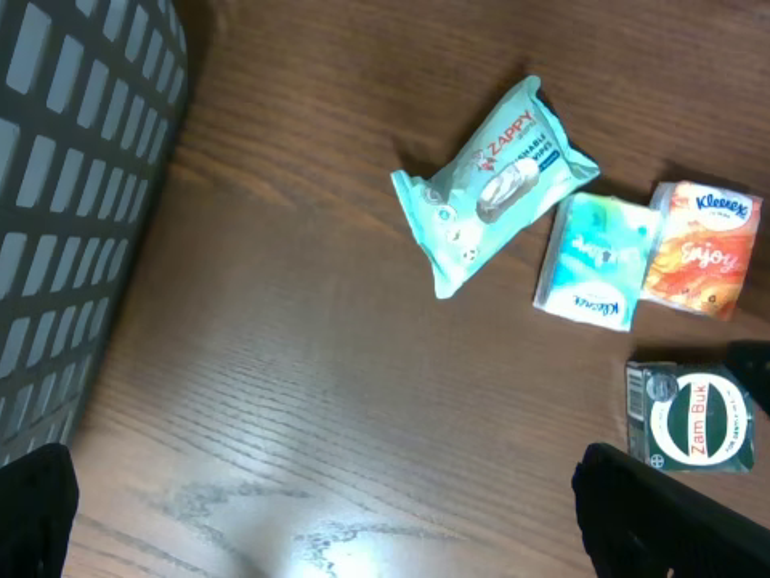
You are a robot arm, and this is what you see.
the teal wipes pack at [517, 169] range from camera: 11.7 inches
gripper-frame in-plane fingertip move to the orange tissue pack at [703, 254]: right 8.8 inches, then down 1.6 inches
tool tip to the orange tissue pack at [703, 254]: 12.1 inches
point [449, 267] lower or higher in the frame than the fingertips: higher
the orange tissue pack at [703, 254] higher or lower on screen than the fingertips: higher
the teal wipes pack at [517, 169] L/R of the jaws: right
